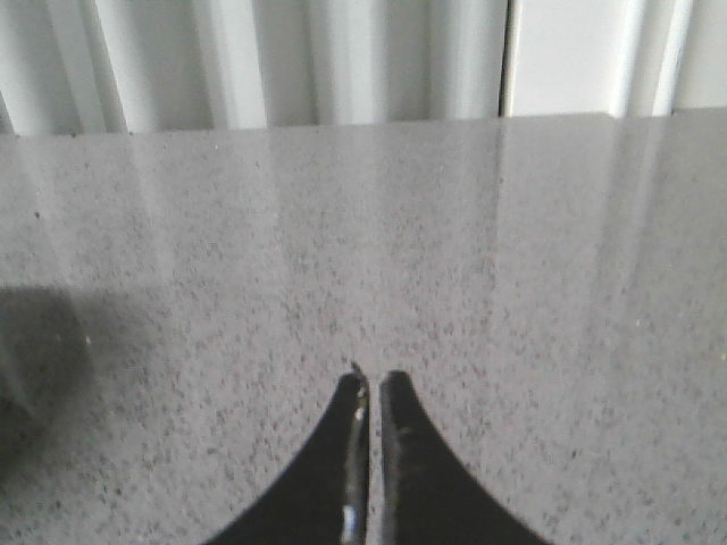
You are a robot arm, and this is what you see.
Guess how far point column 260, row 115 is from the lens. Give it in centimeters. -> About 65.2cm.
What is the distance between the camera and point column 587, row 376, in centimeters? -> About 25.7cm.
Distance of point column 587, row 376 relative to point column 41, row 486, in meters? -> About 0.232m.
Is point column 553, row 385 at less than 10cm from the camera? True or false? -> False.
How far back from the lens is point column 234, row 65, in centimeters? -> About 63.1cm.
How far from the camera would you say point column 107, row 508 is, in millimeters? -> About 204mm.
